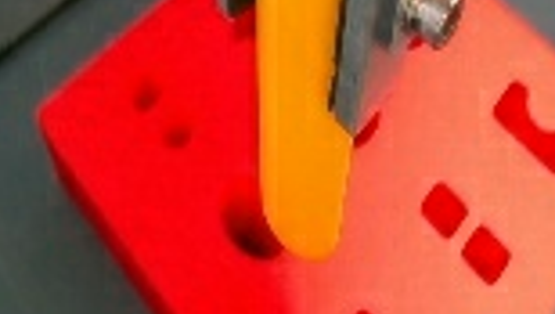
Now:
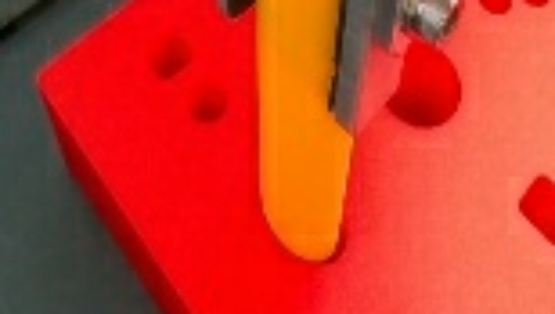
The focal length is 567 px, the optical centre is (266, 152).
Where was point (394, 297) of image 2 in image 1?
[322, 281]
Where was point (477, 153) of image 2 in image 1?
[391, 165]
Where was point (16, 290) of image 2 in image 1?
[22, 277]
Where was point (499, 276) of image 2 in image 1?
[402, 263]
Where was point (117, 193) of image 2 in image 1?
[106, 202]
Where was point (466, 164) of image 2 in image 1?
[382, 174]
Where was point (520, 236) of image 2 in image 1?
[421, 231]
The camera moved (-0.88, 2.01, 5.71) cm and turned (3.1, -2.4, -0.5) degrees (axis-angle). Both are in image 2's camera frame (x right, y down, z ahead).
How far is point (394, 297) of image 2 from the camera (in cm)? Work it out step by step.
Match in image 1: (322, 281)
Lens distortion: small, but non-square pixels can throw off triangulation
Depth ≈ 19.5 cm
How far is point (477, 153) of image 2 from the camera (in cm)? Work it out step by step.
Match in image 1: (391, 165)
Lens distortion: small
With the camera's turn undone = (391, 165) rotated by (-3.1, 2.4, 0.5) degrees = (416, 197)
Parallax in x = 416 - 477 = -61 px
Pixels from centre = 416 - 266 = 150 px
Depth = (focal length * move right - pixels from centre * move ahead) / parallax = (567 * (-0.88) - 150 * 5.71) / (-61) = (-498.96 - 856.5) / (-61) = -1355.46 / (-61) = 22.2 cm
